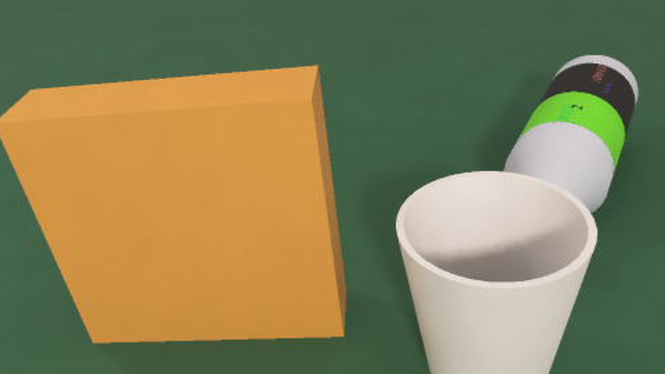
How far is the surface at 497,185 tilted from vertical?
8 deg.
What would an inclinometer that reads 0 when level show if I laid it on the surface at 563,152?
27 deg.
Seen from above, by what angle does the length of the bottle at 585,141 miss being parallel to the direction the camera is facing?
33 deg.
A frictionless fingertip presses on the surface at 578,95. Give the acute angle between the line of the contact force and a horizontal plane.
90 deg.
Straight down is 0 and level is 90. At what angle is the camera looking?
57 deg.
